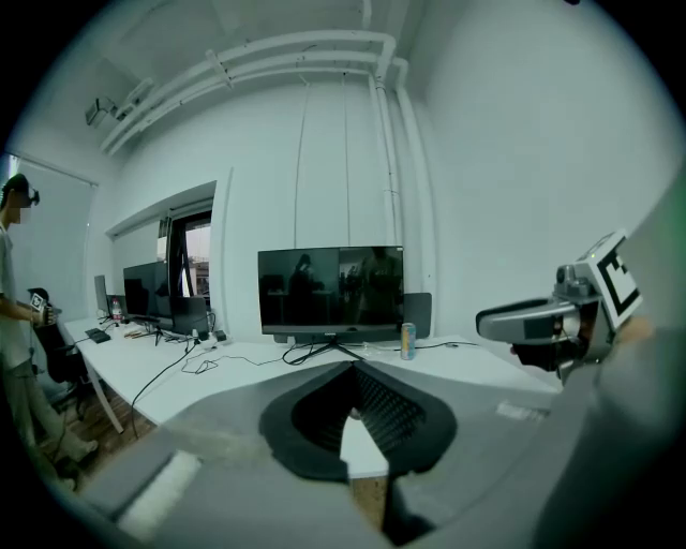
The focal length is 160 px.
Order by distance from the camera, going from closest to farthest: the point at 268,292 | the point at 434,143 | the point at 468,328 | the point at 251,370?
1. the point at 251,370
2. the point at 268,292
3. the point at 468,328
4. the point at 434,143

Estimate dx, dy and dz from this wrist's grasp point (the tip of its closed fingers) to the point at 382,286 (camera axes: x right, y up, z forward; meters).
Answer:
(0.133, 0.014, 0.525)

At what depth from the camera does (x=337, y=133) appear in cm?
84.7

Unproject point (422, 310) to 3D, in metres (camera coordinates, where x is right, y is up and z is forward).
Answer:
(0.374, -0.164, 0.745)

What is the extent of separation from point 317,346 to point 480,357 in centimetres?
71.8

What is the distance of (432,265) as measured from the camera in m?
0.785

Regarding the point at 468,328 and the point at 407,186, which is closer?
the point at 468,328

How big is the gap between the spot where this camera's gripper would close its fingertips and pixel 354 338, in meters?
0.689

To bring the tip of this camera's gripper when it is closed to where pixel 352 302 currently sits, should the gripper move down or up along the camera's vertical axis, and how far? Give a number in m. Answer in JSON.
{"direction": "down", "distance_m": 0.050}

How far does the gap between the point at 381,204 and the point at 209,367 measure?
3.755 feet

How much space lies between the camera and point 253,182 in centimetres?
83.8

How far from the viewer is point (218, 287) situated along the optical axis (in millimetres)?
811

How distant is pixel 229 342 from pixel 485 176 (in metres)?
1.546

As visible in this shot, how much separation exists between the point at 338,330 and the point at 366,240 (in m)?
0.497

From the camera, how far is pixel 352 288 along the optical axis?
0.637 meters

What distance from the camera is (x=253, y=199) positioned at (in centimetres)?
84.2

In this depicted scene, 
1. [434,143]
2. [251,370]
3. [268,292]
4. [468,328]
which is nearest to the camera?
[251,370]

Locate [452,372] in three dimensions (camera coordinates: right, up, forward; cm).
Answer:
(37.4, -33.8, 46.1)

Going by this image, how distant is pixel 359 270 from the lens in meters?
0.634

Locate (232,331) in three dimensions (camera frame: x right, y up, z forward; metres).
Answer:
(-0.708, -0.338, 0.847)

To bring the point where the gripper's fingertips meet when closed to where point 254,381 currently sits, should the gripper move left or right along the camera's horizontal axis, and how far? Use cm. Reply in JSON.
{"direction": "left", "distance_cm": 32.3}

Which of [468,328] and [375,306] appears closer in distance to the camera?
[375,306]

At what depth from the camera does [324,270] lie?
63.6cm

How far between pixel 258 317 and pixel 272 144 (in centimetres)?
111.9

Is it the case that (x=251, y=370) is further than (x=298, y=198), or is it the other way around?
(x=298, y=198)

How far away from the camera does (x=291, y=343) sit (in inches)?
29.06

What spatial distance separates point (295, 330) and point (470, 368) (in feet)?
2.303
